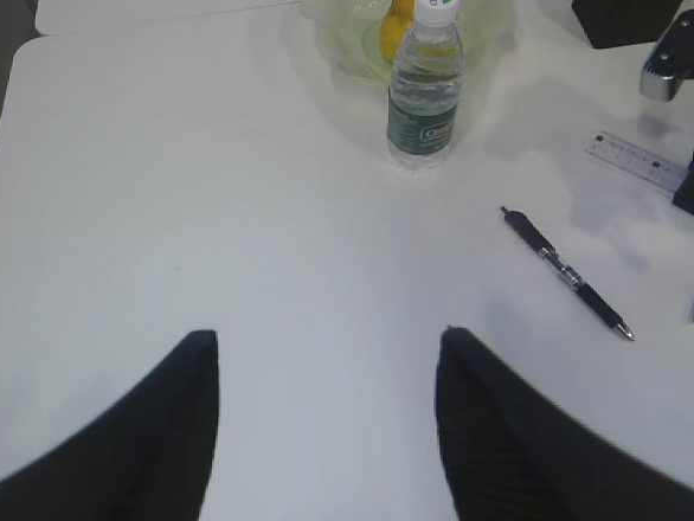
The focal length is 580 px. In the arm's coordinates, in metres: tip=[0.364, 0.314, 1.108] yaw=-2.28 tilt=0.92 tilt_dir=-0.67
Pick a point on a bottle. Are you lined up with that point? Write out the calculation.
Bottle: pixel (429, 62)
Where the gripper would land if lowered vertically: (345, 516)
Error right in the picture ≈ 0.071 m
Error up in the picture ≈ 0.302 m
Picture right, in the arm's axes = (cos(yaw), sin(yaw)) = (cos(-2.28), sin(-2.28)) = (-0.651, -0.759)
Picture up, in the arm's axes = (-sin(yaw), cos(yaw)) = (0.759, -0.651)
Move = error right × picture right + error up × picture up = 0.071 × (-0.651, -0.759) + 0.302 × (0.759, -0.651) = (0.183, -0.250) m
Goal = tip + move = (0.364, 0.314) + (0.183, -0.250) = (0.547, 0.064) m
Distance to move = √(0.183² + (-0.250)²) = 0.310 m
Lined up (within 0.02 m)? 0.310 ≥ 0.02, so no
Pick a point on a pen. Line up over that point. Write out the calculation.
Pen: pixel (516, 219)
Where the gripper would land if lowered vertically: (345, 516)
Error right in the picture ≈ 0.154 m
Error up in the picture ≈ 0.231 m
Picture right, in the arm's axes = (cos(yaw), sin(yaw)) = (cos(-2.28), sin(-2.28)) = (-0.651, -0.759)
Picture up, in the arm's axes = (-sin(yaw), cos(yaw)) = (0.759, -0.651)
Move = error right × picture right + error up × picture up = 0.154 × (-0.651, -0.759) + 0.231 × (0.759, -0.651) = (0.075, -0.267) m
Goal = tip + move = (0.364, 0.314) + (0.075, -0.267) = (0.439, 0.047) m
Distance to move = √(0.075² + (-0.267)²) = 0.277 m
Lined up before the move (within 0.02 m)? 0.277 ≥ 0.02, so no
